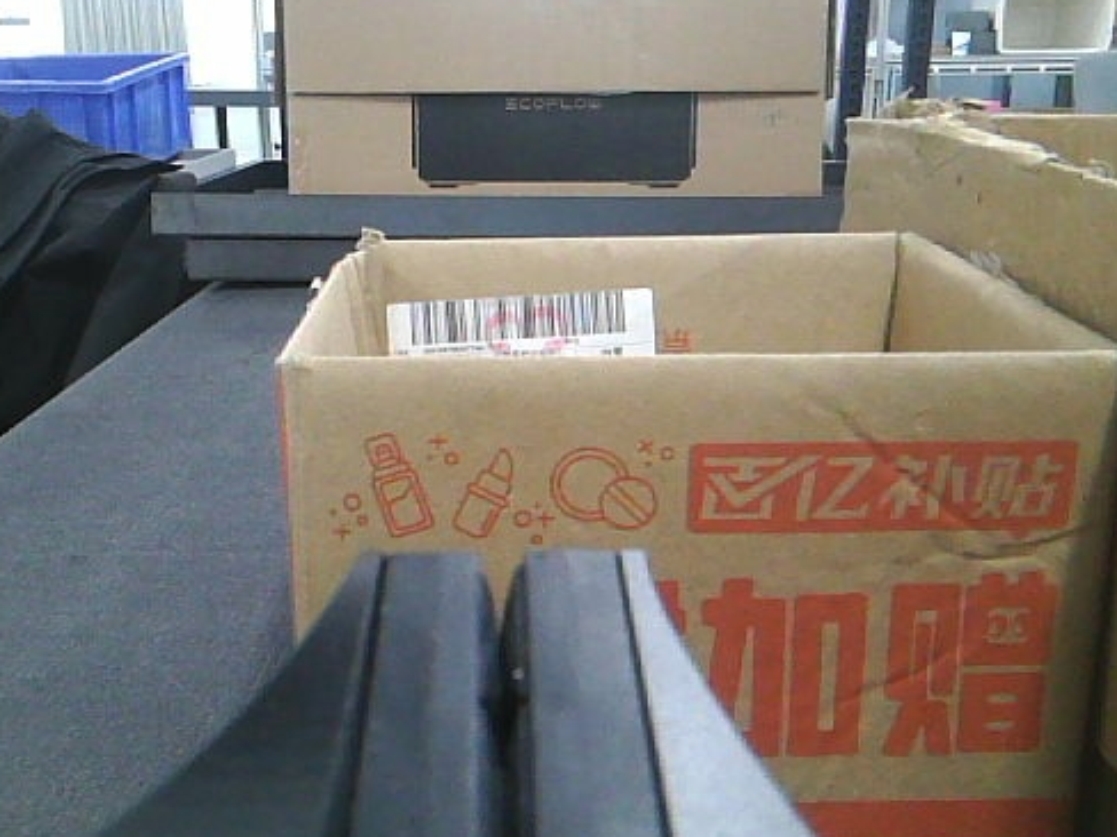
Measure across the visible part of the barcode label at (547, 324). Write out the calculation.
Actual size ≈ 9.4 cm
Opposite edges: (390, 332), (653, 320)
Size in the image = √((653 - 390)² + (332 - 320)²) = 263 px
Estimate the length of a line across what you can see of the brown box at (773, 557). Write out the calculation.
Actual size ≈ 19.5 cm
Opposite edges: (291, 513), (1100, 587)
Size in the image = √((1100 - 291)² + (587 - 513)²) = 812 px
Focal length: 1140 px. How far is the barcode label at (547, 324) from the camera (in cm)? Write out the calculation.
Distance from the camera = focal length · actual size / size in the image = 1140 · 9.4 / 263 = 40.7 cm
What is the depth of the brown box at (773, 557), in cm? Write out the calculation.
Distance from the camera = focal length · actual size / size in the image = 1140 · 19.5 / 812 = 27.4 cm
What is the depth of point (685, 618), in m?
0.276
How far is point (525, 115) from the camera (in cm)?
94.4
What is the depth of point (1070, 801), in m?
0.293
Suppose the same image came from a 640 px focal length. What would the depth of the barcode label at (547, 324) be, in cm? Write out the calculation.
Distance from the camera = focal length · actual size / size in the image = 640 · 9.4 / 263 = 22.9 cm
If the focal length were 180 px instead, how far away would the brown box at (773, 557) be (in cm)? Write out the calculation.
Distance from the camera = focal length · actual size / size in the image = 180 · 19.5 / 812 = 4.3 cm
